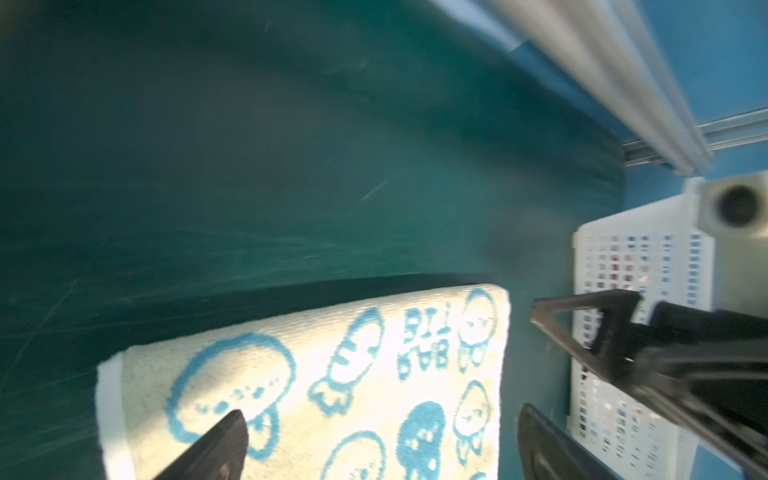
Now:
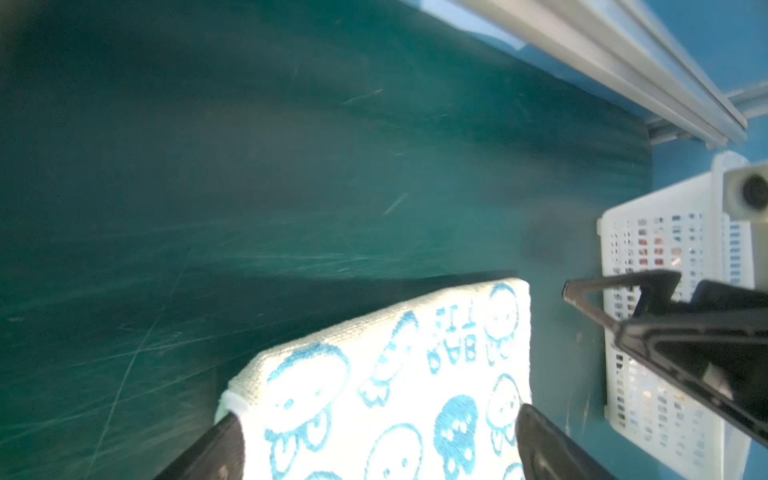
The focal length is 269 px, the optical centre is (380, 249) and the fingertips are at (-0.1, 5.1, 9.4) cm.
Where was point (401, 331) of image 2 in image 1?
[361, 329]
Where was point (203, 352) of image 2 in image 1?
[127, 339]
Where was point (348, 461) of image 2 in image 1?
[300, 471]
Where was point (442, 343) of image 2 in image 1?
[415, 348]
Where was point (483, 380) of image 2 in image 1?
[453, 387]
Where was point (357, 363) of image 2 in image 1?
[303, 359]
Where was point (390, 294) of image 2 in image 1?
[360, 288]
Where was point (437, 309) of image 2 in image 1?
[410, 310]
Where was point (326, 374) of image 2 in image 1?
[266, 369]
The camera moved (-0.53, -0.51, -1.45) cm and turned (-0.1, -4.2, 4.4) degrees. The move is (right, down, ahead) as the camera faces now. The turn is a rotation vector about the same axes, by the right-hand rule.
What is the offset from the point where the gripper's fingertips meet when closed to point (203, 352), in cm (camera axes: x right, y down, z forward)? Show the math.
In image 1: (127, 339)
Lens distortion: small
Corrected for the turn = (127, 339) rotated by (0.1, 4.2, -4.4) degrees = (169, 350)
Shift in x = 169 - 203 = -34 px
Pixels from centre = 169 - 380 = -211 px
Depth = (focal length · move right - pixels from centre · move ahead) / shift = (269 · (-0.53) - (-211) · (-1.45)) / (-34) = (-142.57 - 305.95) / (-34) = -448.52 / (-34) = 13.2 cm
Right of the camera ≈ -8.7 cm
Down from the camera ≈ 4.7 cm
Offset = (right, down, depth) - fingertips = (-8.7, 4.7, 13.2) - (-0.1, 5.1, 9.4) = (-8.6, -0.4, 3.8) cm
Between the fingers? no
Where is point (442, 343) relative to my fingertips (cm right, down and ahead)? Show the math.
In image 1: (415, 348)
Lens distortion: small
Corrected for the turn = (415, 348) rotated by (0.1, 4.2, -4.4) degrees = (443, 345)
Shift in y = 345 - 343 = 2 px, too small to triangulate
Estimated depth ≈ 19.4 cm
Right of the camera ≈ 4.5 cm
Down from the camera ≈ 6.3 cm
Offset = (right, down, depth) - fingertips = (4.5, 6.3, 19.4) - (-0.1, 5.1, 9.4) = (4.6, 1.2, 10.0) cm
Between the fingers? no
